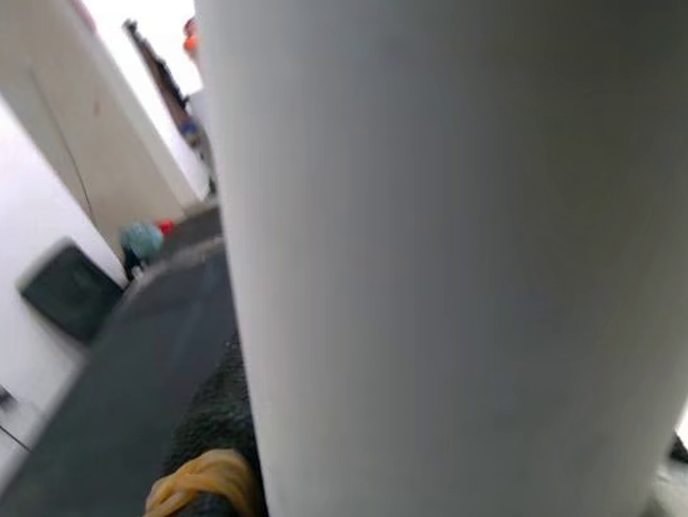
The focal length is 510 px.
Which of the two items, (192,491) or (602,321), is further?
(192,491)

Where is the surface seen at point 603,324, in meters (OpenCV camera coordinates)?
(0.024, 0.006, 0.047)

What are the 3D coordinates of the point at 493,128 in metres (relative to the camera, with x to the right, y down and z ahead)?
(0.012, -0.011, 0.042)

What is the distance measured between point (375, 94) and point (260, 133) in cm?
1.2

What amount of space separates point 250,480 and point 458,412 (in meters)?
0.034

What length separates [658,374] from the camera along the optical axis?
53 millimetres

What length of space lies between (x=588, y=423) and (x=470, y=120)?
0.035 meters

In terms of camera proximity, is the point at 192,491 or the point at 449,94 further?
the point at 192,491

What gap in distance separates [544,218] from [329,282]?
21 mm

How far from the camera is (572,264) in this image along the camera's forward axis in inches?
1.74

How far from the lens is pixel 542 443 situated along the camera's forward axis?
5.3 cm

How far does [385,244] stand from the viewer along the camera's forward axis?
46mm

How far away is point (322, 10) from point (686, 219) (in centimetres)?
3.7

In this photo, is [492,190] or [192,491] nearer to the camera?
[492,190]

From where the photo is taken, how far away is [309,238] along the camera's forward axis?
0.162ft

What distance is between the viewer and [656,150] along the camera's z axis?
0.042 metres

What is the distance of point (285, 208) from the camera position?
50mm

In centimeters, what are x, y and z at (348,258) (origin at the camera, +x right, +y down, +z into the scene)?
(0.0, 0.0, 4.8)

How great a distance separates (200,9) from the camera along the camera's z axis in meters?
0.050

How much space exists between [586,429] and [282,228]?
3.8cm

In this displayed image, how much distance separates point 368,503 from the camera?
0.061 meters
